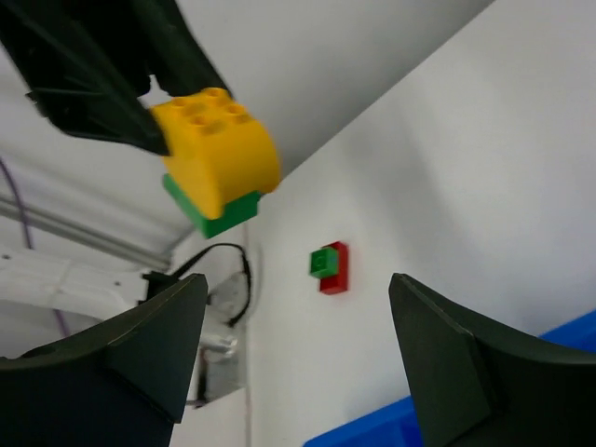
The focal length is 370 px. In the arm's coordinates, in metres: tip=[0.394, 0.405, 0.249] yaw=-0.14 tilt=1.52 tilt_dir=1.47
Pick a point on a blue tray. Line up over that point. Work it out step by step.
Blue tray: at (392, 426)
Where the gripper would land: (497, 389)
Offset right in the image: about -0.064 m
Offset up in the image: about -0.026 m
Image right, in the arm's axes = (cos(yaw), sin(yaw)) = (cos(-0.14), sin(-0.14)) = (0.990, -0.140)
Image up, in the arm's axes = (-sin(yaw), cos(yaw)) = (0.140, 0.990)
Move = offset right * image right + offset up * image up = -0.064 * (0.990, -0.140) + (-0.026) * (0.140, 0.990) = (-0.067, -0.017) m
New position = tip + move = (0.394, 0.405) + (-0.067, -0.017) = (0.327, 0.388) m
Length of the move = sqrt((-0.067)^2 + (-0.017)^2) = 0.069 m
Lined up to begin with (within 0.02 m)? 0.069 >= 0.02, so no
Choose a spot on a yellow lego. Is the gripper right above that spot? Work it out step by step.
Yellow lego: at (222, 160)
Where the gripper would land: (497, 389)
Offset right in the image: about -0.001 m
Offset up in the image: about 0.036 m
Image right, in the arm's axes = (cos(yaw), sin(yaw)) = (cos(-0.14), sin(-0.14)) = (0.990, -0.140)
Image up, in the arm's axes = (-sin(yaw), cos(yaw)) = (0.140, 0.990)
Move = offset right * image right + offset up * image up = -0.001 * (0.990, -0.140) + 0.036 * (0.140, 0.990) = (0.004, 0.036) m
New position = tip + move = (0.394, 0.405) + (0.004, 0.036) = (0.398, 0.441) m
Length of the move = sqrt(0.004^2 + 0.036^2) = 0.036 m
Lined up (within 0.02 m)? 0.036 >= 0.02, so no
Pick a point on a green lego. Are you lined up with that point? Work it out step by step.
Green lego: at (323, 260)
Where the gripper would land: (497, 389)
Offset right in the image: about -0.147 m
Offset up in the image: about 0.172 m
Image right, in the arm's axes = (cos(yaw), sin(yaw)) = (cos(-0.14), sin(-0.14)) = (0.990, -0.140)
Image up, in the arm's axes = (-sin(yaw), cos(yaw)) = (0.140, 0.990)
Move = offset right * image right + offset up * image up = -0.147 * (0.990, -0.140) + 0.172 * (0.140, 0.990) = (-0.121, 0.191) m
New position = tip + move = (0.394, 0.405) + (-0.121, 0.191) = (0.273, 0.596) m
Length of the move = sqrt((-0.121)^2 + 0.191^2) = 0.226 m
Lined up (within 0.02 m)? 0.226 >= 0.02, so no
